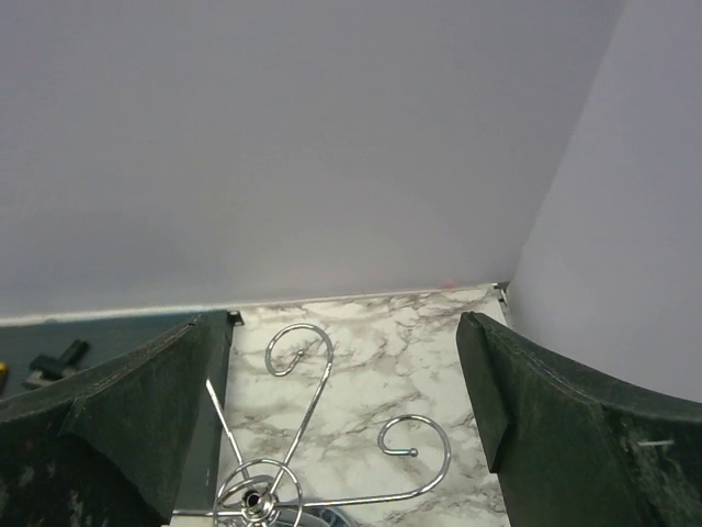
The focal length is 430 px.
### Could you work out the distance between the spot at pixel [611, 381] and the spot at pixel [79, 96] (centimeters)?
57.2

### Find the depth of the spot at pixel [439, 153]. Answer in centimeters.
57.2

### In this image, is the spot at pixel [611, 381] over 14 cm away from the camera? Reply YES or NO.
NO

